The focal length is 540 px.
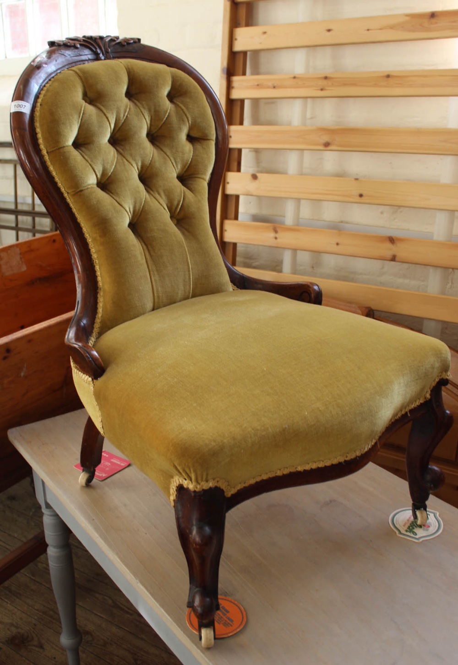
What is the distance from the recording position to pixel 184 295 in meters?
1.03

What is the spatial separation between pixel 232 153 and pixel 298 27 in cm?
40

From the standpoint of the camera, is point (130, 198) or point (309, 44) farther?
point (309, 44)

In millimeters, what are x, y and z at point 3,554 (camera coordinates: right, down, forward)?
(-576, 569, 1378)

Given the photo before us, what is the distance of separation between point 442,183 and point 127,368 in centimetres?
108

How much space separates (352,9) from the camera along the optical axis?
153 centimetres

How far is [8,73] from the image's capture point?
9.33 feet

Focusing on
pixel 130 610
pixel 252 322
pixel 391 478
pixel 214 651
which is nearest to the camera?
pixel 214 651

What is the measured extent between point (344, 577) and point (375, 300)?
35.4 inches

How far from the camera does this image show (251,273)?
177cm

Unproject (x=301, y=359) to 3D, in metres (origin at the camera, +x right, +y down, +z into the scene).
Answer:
(0.10, 0.04, 0.73)

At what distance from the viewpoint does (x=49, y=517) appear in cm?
102

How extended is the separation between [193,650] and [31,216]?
2515 millimetres

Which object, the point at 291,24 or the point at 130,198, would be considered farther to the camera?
the point at 291,24

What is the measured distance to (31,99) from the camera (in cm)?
86

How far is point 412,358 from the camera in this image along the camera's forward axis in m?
0.79

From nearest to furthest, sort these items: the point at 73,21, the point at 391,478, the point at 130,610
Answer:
1. the point at 391,478
2. the point at 130,610
3. the point at 73,21

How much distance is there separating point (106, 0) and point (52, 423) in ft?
6.98

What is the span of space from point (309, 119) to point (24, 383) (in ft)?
3.78

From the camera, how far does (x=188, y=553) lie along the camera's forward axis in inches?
25.0

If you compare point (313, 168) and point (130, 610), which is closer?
point (130, 610)

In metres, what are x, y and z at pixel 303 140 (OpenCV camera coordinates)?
(0.22, -0.56, 1.57)

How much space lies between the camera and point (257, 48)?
158 cm
